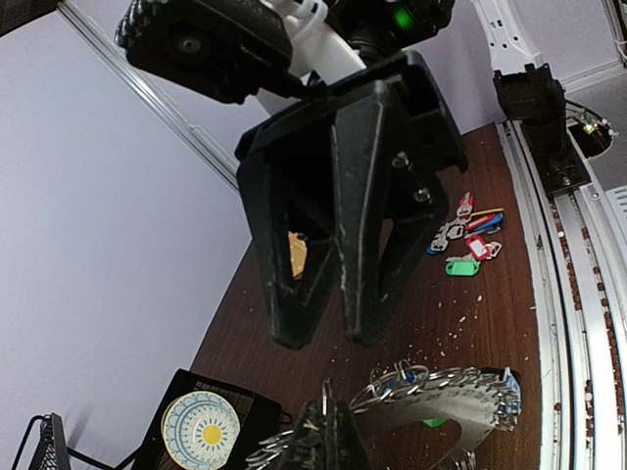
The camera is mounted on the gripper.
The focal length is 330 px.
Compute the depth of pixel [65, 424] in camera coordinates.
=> 17.6 in.
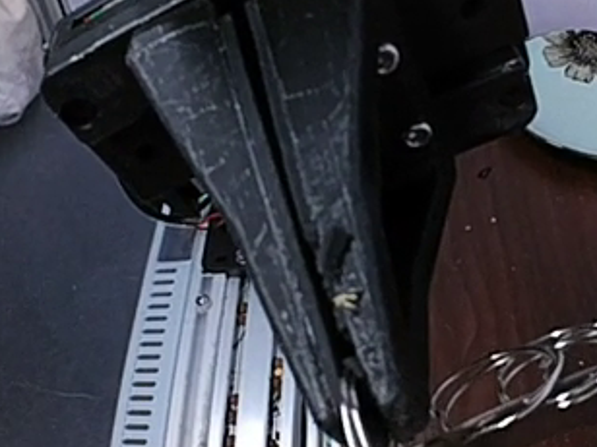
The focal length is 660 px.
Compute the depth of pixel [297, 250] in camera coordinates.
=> 3.6 in.
